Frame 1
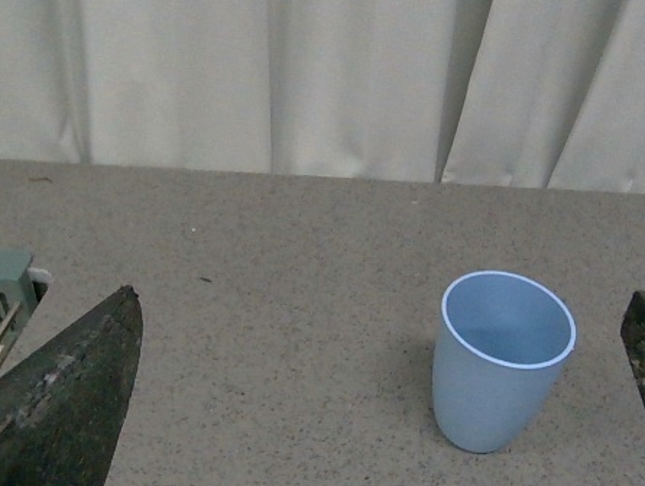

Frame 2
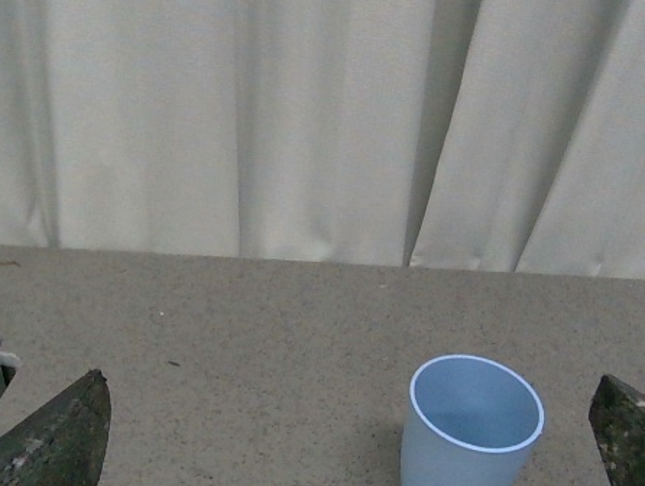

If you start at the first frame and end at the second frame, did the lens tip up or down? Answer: Up
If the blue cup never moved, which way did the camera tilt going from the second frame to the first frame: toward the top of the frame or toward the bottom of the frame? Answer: Toward the bottom of the frame
